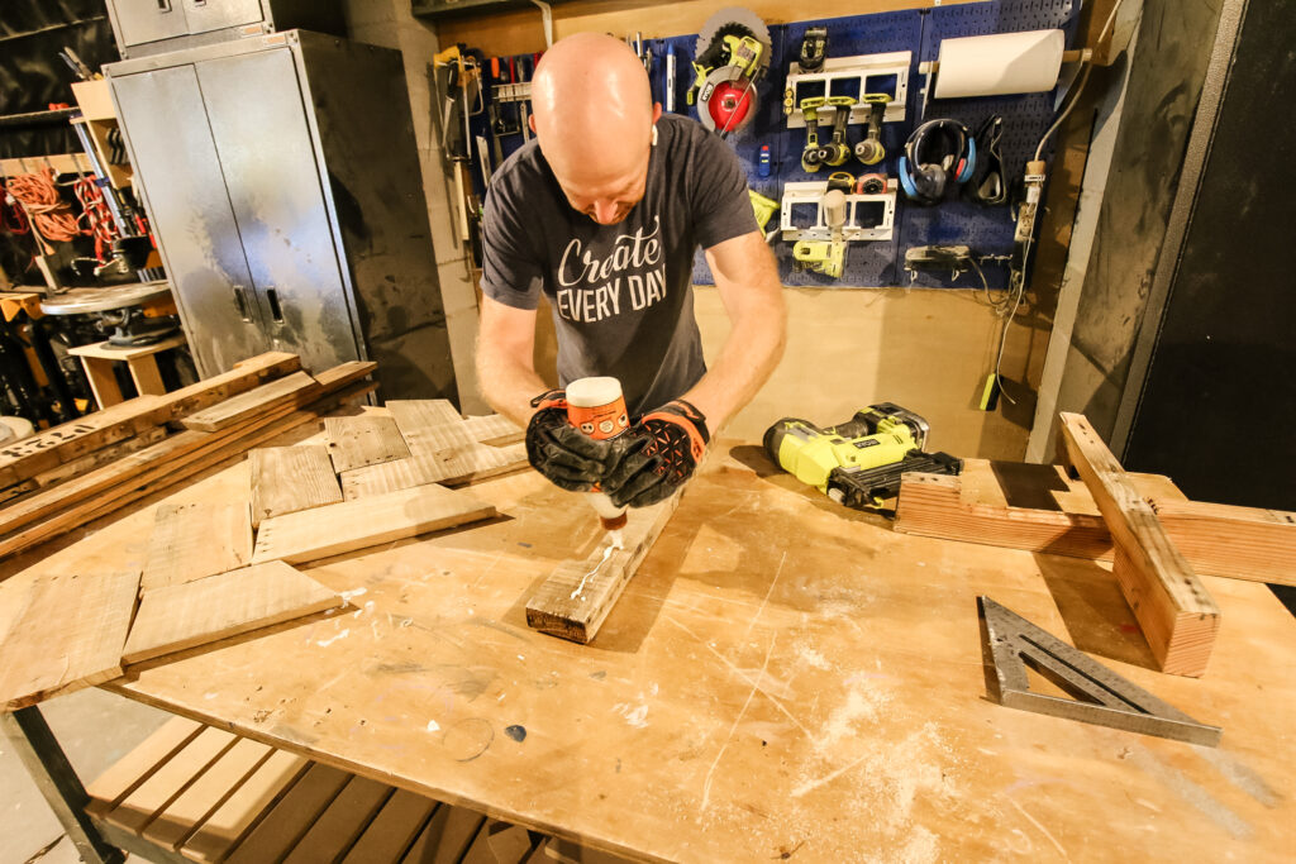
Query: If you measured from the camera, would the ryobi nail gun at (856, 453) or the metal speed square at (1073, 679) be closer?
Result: It looks like the metal speed square is nearer.
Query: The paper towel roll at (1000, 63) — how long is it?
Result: Roughly 27.9 centimetres at its longest.
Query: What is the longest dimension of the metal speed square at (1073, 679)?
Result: I'd guess 24.8 centimetres.
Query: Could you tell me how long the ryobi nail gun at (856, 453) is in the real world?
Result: 28.6 centimetres.
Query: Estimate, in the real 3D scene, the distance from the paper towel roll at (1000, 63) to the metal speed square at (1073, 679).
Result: The distance is about 141.8 centimetres.
